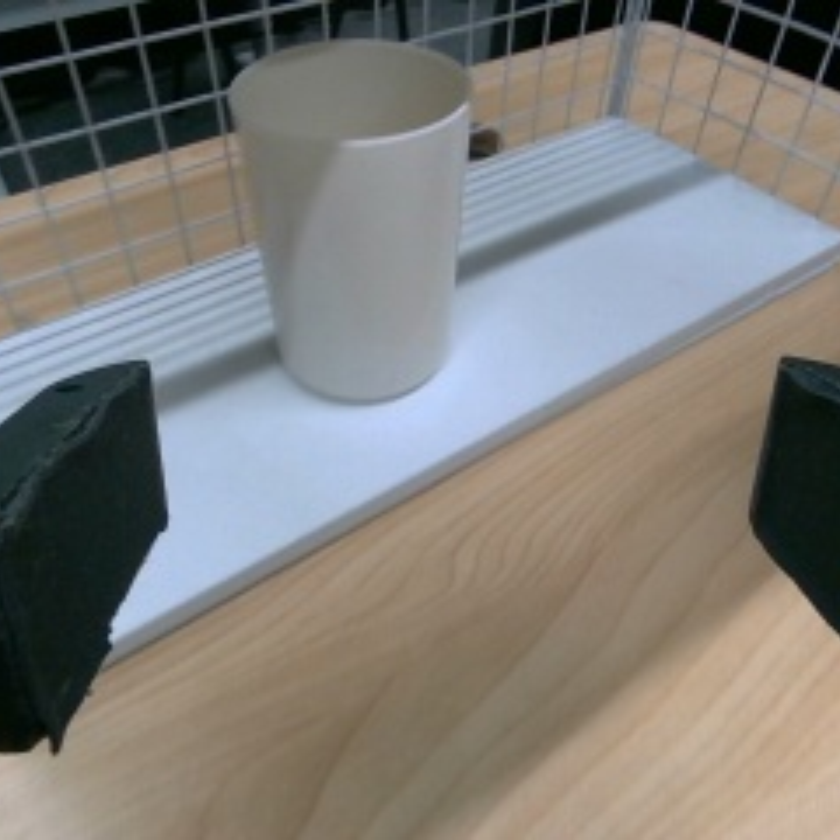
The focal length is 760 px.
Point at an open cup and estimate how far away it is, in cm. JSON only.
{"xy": [355, 211], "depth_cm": 21.8}
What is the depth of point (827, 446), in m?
0.08
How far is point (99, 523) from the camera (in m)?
0.08
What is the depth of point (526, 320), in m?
0.31
